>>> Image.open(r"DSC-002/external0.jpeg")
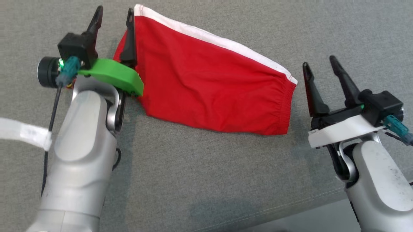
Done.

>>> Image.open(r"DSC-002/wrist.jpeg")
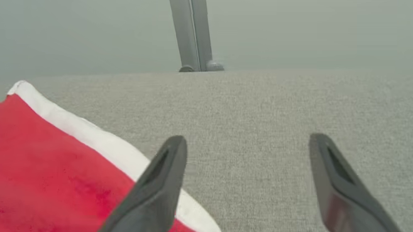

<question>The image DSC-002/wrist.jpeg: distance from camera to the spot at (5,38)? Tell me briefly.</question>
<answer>The camera is 72.5 centimeters from the spot at (5,38).</answer>
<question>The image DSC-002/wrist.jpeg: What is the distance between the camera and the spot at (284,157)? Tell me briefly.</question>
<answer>I'd estimate 22.9 centimeters.</answer>
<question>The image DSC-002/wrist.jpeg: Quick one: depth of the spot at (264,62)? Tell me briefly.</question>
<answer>I'd say 67.2 centimeters.</answer>
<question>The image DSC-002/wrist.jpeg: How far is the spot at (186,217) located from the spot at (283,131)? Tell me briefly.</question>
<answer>I'd say 12.2 centimeters.</answer>
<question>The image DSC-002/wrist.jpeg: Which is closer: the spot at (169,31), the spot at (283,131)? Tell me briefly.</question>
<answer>The spot at (283,131) is closer.</answer>
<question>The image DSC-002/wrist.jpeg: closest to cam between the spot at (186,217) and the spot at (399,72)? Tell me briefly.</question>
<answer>It looks like the spot at (186,217) is nearer.</answer>
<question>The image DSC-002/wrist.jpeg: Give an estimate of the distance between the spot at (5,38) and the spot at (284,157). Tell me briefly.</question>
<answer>About 73.4 centimeters, straight-line.</answer>
